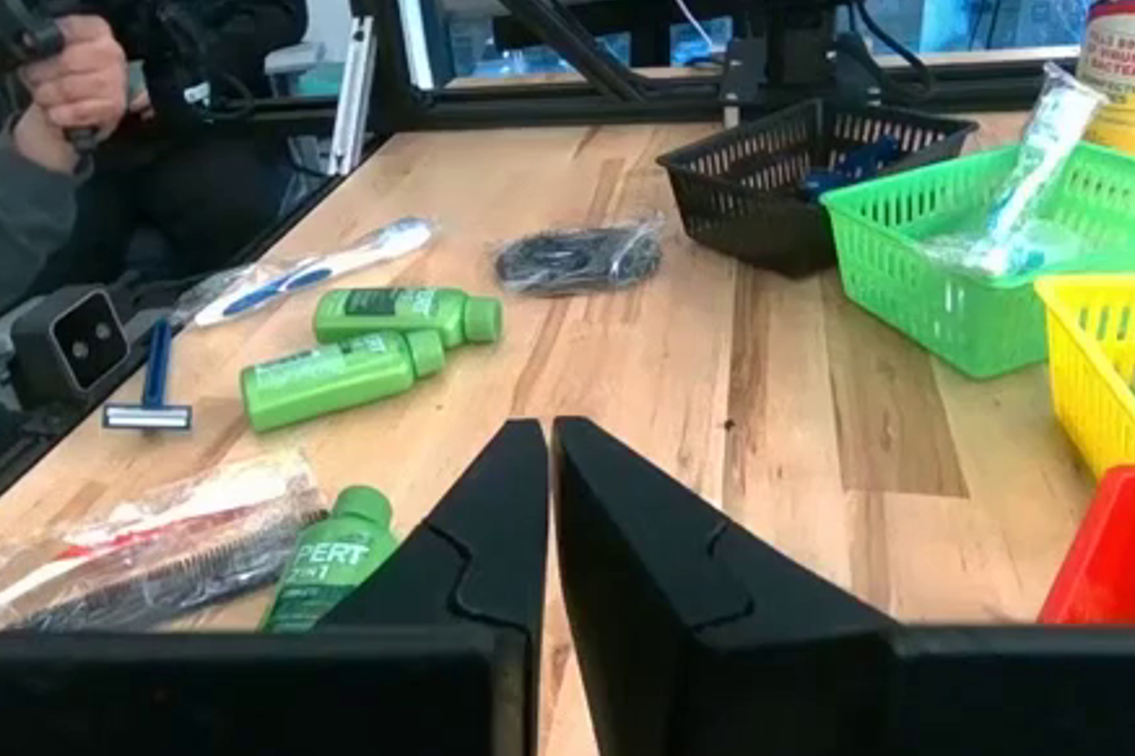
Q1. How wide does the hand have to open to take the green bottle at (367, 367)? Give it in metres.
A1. Around 0.033 metres, I'd say.

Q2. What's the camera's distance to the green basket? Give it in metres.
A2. Looks like 0.370 metres.

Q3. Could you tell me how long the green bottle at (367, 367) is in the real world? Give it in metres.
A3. Around 0.097 metres, longest side.

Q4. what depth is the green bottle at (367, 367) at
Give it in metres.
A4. Depth: 0.406 metres.

